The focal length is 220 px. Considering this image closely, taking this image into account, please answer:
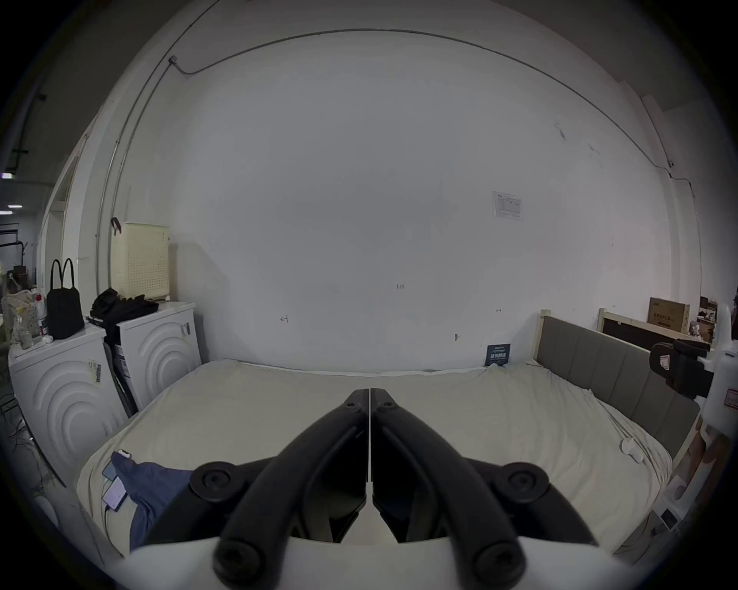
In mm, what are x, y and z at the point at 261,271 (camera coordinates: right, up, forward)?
(-611, 140, 1147)

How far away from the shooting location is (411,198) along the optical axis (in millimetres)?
1093

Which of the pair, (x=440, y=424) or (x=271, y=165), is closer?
(x=440, y=424)

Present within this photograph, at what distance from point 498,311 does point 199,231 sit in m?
1.964

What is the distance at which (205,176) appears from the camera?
3.488 ft

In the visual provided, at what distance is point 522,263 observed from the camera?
3.711 ft

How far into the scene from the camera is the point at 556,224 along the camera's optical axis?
109.3cm

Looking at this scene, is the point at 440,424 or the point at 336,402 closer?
the point at 440,424

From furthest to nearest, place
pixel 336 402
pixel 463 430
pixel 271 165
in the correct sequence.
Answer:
pixel 271 165
pixel 336 402
pixel 463 430

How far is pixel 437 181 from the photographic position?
3.534 ft

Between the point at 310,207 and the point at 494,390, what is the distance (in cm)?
131.7

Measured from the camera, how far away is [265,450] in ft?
1.660

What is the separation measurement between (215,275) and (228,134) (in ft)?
3.262

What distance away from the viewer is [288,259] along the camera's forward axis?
1.138 m

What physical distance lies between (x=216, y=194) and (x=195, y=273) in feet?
1.761

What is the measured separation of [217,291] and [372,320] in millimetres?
983

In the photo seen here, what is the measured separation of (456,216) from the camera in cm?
110.3

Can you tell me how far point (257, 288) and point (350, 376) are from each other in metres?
0.721

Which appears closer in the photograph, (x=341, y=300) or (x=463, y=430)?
(x=463, y=430)

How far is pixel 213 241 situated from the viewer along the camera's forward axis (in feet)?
3.699

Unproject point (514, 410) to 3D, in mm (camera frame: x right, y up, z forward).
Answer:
(591, -464, 681)

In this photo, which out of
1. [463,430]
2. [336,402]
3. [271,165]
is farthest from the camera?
[271,165]

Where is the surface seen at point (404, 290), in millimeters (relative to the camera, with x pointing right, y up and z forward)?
(188, 31, 1154)
